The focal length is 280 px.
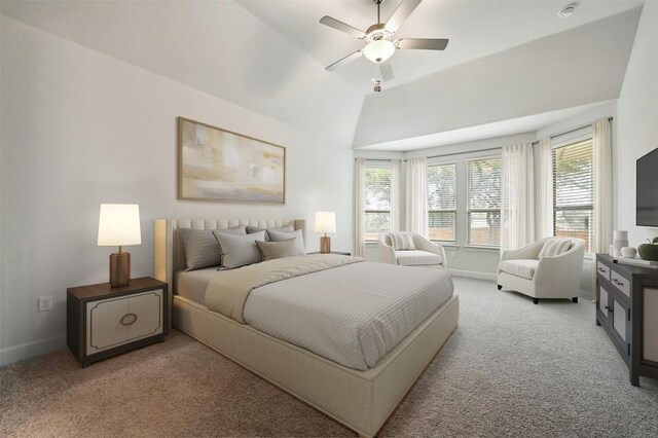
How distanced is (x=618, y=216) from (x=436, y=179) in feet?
9.25

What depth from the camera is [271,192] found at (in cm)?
423

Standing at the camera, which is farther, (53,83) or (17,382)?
(53,83)

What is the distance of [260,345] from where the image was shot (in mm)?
1918

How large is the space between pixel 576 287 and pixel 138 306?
5.10 m

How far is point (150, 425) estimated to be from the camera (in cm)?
153

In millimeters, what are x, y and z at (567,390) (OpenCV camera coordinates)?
(1580, 1136, 1857)

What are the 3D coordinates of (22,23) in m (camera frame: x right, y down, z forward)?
(-2.39, -1.53, 2.18)

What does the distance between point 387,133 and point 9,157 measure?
4853 mm

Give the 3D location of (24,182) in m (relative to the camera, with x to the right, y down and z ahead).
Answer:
(-2.40, -0.29, 2.20)

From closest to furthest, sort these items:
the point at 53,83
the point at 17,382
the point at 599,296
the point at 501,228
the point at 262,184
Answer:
the point at 17,382, the point at 53,83, the point at 599,296, the point at 262,184, the point at 501,228

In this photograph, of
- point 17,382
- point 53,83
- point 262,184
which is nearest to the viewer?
point 17,382

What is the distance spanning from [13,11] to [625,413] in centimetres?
494

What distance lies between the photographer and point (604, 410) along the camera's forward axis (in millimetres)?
1656

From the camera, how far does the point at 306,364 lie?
64.8 inches

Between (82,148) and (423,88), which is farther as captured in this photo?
(423,88)

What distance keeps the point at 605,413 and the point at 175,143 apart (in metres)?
4.14

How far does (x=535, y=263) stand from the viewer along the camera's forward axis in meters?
4.00

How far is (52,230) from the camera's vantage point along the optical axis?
2338 millimetres

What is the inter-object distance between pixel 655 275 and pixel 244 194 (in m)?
3.93

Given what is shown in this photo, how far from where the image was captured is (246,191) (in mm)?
3863

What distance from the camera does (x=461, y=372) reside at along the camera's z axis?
6.76ft
